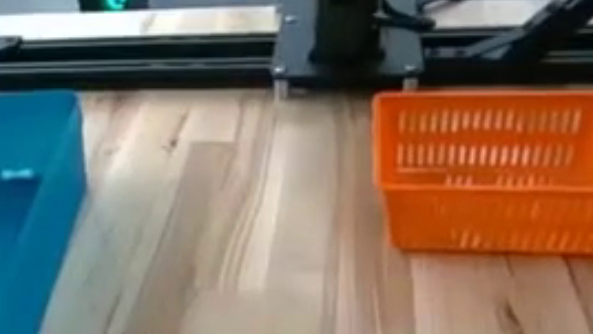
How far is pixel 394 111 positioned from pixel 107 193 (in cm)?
21.4

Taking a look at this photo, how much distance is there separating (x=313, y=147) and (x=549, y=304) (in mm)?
217

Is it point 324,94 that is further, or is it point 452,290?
point 324,94

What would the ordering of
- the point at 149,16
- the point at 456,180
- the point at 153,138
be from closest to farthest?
the point at 456,180, the point at 153,138, the point at 149,16

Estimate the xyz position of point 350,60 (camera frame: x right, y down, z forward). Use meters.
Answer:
(0.043, -0.087, 0.629)

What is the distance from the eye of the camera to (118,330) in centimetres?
40.3

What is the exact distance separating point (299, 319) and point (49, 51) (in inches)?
17.01

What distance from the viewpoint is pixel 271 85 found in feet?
2.117

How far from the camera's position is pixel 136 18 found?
767mm

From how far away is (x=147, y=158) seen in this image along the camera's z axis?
0.558 m

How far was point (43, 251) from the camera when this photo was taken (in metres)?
0.411

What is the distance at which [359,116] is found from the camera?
1.961ft

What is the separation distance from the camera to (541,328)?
0.399 metres

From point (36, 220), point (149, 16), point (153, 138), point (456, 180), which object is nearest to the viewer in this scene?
point (36, 220)

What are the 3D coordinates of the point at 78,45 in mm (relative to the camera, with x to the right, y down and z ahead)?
(-216, -119, 706)

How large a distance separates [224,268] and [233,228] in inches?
1.62

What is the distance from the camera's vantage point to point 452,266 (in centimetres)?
44.3

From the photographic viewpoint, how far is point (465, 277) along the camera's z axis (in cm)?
43.5

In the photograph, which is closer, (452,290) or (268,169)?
(452,290)

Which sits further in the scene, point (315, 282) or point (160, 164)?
point (160, 164)

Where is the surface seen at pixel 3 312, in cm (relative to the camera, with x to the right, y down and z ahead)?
(-14.6, 7.2, 33.8)

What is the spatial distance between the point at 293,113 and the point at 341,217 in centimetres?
14.4

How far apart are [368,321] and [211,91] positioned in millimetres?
306
